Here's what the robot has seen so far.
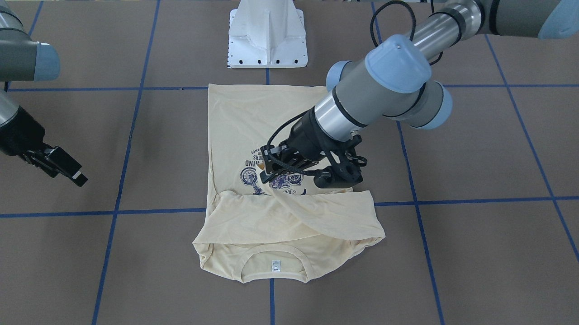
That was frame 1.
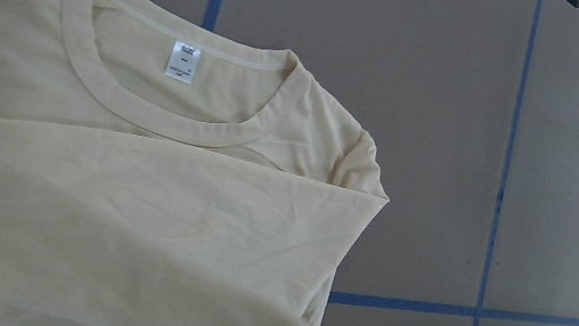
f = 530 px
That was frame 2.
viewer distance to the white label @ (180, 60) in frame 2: 37.2 cm
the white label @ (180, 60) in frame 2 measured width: 2.0 cm
